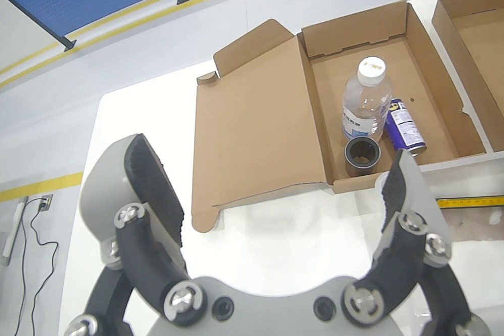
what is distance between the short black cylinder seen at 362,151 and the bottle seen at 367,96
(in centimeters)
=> It comes to 10.1 cm.
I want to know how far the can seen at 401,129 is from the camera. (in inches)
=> Roughly 14.7 in from the viewpoint.
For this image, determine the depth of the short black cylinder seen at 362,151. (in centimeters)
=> Estimated at 36.4 cm.
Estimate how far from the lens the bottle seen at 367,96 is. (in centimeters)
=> Approximately 29.6 cm.
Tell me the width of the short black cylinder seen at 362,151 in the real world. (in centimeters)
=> It measures about 4.9 cm.
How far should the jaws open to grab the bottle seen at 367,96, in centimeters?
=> Roughly 5.7 cm.
